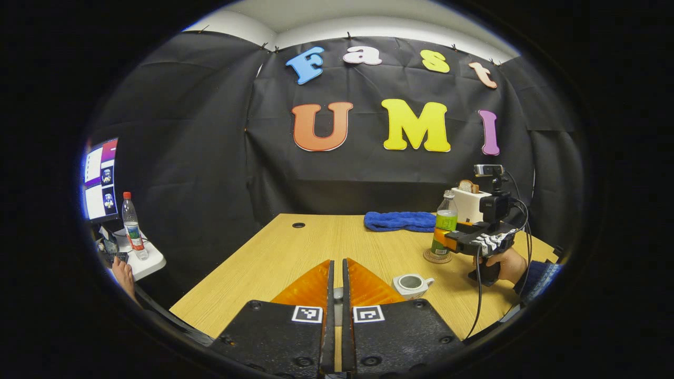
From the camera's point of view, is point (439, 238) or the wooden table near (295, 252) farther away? The wooden table near (295, 252).
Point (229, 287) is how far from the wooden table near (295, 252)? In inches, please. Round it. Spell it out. Nine inches.
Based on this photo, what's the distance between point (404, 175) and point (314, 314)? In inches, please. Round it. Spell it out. Thirty inches.
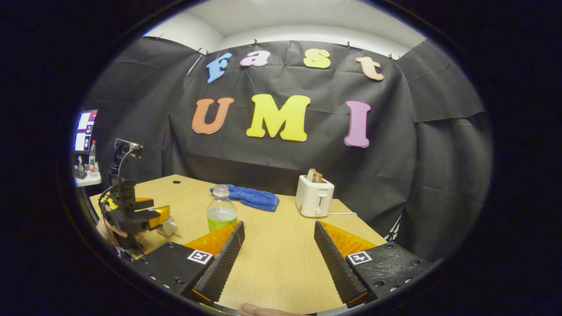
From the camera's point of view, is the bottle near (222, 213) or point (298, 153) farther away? Point (298, 153).
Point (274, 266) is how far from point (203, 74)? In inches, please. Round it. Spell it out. Fifty-nine inches.
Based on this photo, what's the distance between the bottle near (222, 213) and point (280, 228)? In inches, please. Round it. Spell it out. Eleven inches.
